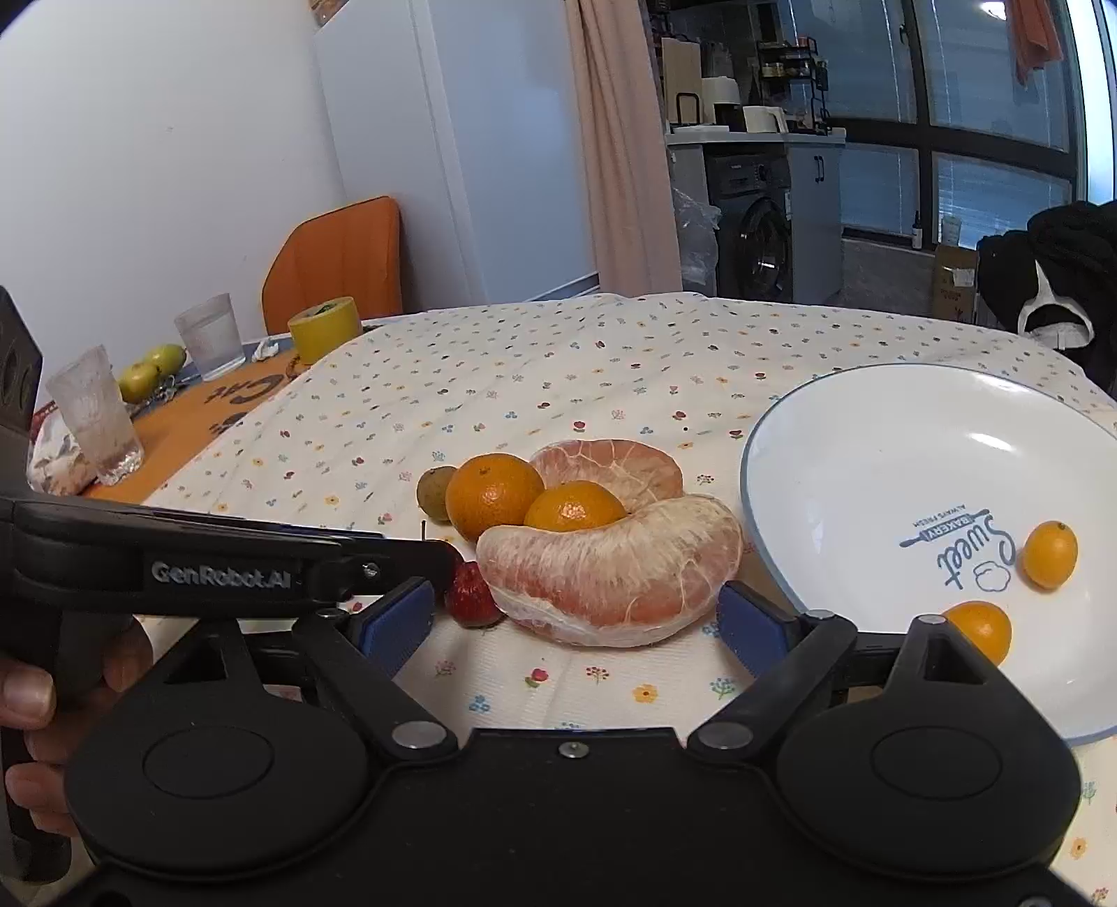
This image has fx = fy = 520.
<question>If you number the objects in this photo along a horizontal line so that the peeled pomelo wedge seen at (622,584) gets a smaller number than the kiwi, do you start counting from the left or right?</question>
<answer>right</answer>
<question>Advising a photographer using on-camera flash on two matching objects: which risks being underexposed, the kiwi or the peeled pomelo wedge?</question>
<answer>the kiwi</answer>
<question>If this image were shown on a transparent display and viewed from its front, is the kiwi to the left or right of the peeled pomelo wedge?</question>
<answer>left</answer>
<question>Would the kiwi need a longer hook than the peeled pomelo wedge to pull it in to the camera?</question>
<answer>yes</answer>
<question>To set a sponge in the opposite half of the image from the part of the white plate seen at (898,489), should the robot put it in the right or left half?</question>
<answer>left</answer>
